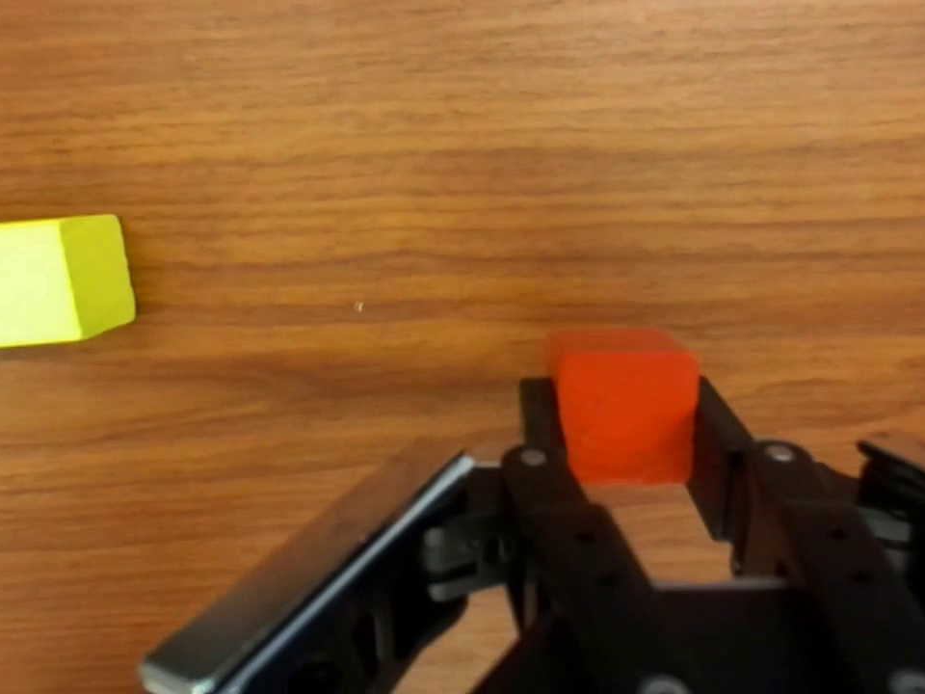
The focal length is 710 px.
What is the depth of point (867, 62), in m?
0.18
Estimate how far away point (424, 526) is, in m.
0.11
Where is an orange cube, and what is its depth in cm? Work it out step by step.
Pixel: (626, 415)
Edge pixels: (558, 406), (697, 406)
Span in pixels = 697 - 558 = 139 px
True span ≈ 3.0 cm
Distance from the camera = focal length × true span / span in pixels = 710 × 3.0 / 139 = 15.3 cm
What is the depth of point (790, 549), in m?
0.10
